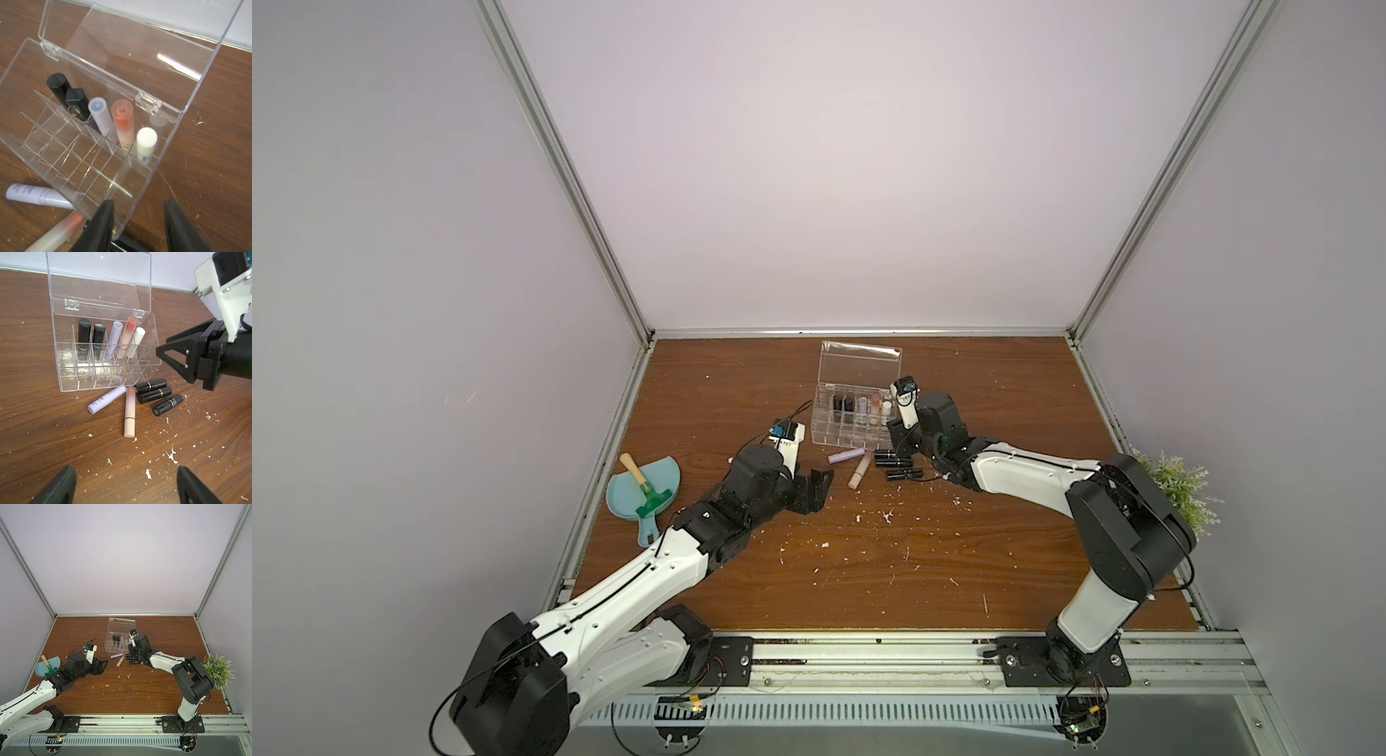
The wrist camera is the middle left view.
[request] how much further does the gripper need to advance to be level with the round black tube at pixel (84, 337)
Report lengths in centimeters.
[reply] 20.6 centimeters.
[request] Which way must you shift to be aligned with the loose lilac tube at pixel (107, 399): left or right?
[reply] Left.
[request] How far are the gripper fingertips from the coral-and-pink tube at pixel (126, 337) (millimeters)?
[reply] 252 millimeters.
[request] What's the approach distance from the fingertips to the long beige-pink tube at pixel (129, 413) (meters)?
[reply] 0.149 meters.
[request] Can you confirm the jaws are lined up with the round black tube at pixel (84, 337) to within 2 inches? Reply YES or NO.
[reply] NO.
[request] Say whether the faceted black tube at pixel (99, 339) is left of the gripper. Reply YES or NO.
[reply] YES.
